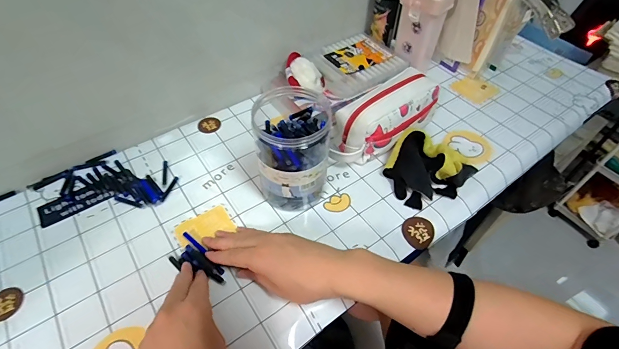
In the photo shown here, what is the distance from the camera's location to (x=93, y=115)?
536 mm

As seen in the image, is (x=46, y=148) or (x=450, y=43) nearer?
(x=46, y=148)

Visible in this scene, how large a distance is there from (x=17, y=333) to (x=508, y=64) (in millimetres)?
985

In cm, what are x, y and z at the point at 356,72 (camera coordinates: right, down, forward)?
(8.9, -19.3, 64.0)

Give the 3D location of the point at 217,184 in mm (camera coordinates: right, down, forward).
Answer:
(-144, 16, 526)

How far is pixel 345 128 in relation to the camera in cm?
52.3

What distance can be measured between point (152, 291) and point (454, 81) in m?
0.664

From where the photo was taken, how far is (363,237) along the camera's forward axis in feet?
1.552

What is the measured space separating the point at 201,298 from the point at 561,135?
677 mm

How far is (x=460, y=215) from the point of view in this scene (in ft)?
1.670

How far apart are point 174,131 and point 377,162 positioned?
36.2 centimetres

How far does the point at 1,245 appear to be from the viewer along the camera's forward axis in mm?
457

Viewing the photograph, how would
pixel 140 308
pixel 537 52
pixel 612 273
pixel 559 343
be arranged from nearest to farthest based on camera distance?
1. pixel 559 343
2. pixel 140 308
3. pixel 537 52
4. pixel 612 273

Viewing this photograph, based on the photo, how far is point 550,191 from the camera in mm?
751

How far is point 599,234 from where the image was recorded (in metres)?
1.291

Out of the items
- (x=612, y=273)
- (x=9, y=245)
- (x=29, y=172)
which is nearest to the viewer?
(x=9, y=245)

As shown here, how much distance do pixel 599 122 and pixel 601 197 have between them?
1.150 feet

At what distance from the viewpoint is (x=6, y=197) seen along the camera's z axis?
50.3 cm

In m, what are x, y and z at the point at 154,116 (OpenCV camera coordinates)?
(-0.268, -0.099, 0.581)

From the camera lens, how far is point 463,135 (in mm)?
604

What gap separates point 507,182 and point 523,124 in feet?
0.495

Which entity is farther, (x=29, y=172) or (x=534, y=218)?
(x=534, y=218)
